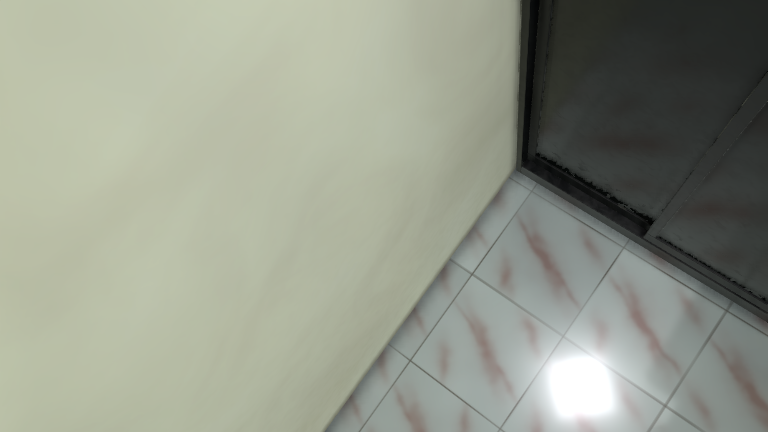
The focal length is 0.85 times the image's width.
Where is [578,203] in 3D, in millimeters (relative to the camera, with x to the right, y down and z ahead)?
(546, -35, 1832)

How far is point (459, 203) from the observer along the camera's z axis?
5.297 ft

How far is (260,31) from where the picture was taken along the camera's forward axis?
0.614 m

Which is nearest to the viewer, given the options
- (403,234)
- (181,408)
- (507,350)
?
(181,408)

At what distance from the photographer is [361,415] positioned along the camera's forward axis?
1.805 meters

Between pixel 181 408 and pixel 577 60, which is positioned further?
pixel 577 60

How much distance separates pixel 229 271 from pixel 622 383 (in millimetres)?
1259

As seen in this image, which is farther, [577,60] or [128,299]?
[577,60]

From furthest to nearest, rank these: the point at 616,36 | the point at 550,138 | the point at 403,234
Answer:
the point at 550,138 → the point at 403,234 → the point at 616,36

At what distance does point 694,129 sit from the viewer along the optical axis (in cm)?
120.5

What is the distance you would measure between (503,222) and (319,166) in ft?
3.646

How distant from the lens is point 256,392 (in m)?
1.170

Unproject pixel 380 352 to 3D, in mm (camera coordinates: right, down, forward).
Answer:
(-10, 383, 1829)

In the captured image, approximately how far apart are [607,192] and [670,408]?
57.6 centimetres

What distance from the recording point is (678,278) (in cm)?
176.1

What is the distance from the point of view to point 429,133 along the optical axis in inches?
45.38

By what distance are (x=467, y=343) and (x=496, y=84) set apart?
0.793 metres

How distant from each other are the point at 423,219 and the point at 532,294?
1.803ft

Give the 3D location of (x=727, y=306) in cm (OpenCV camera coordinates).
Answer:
(90.5, 23.8, 171.9)

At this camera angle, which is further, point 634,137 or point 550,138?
point 550,138

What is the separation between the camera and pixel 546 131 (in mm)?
1637

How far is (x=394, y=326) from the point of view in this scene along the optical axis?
1790 mm

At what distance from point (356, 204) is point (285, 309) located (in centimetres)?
20.6
